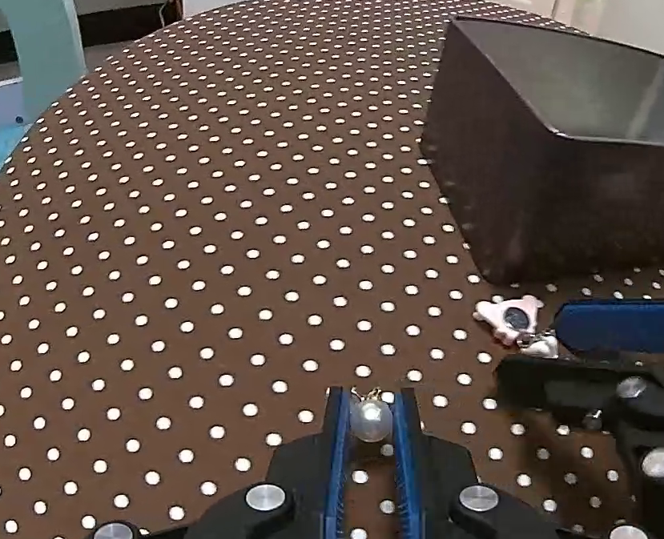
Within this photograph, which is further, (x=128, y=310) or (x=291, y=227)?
(x=291, y=227)

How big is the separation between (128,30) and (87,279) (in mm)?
2139

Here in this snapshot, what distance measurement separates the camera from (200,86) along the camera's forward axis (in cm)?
25.4

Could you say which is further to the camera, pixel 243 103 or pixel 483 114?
pixel 243 103

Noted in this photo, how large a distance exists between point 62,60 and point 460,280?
0.683 metres

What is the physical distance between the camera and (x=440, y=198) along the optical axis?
0.677 feet

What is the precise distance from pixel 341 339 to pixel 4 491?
118mm

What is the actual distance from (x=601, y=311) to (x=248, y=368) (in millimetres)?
109

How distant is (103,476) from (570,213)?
16.8 centimetres

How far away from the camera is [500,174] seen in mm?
159

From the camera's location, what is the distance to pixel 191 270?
170 millimetres

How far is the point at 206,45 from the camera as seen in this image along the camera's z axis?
0.291m

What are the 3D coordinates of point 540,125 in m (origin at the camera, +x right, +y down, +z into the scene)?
(0.061, -0.043, 0.131)

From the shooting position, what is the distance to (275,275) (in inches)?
6.78

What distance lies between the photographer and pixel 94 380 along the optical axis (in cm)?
13.8

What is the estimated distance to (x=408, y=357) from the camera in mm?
153

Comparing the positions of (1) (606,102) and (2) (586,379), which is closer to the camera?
(2) (586,379)

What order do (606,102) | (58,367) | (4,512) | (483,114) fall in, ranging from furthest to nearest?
(606,102)
(483,114)
(58,367)
(4,512)

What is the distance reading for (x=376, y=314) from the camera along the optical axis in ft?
0.537

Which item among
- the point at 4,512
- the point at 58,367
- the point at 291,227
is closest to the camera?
the point at 4,512

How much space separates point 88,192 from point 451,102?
158 mm

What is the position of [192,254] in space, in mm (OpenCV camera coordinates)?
(-51, -6, 175)

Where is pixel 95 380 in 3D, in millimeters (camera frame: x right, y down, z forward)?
(-74, 34, 139)
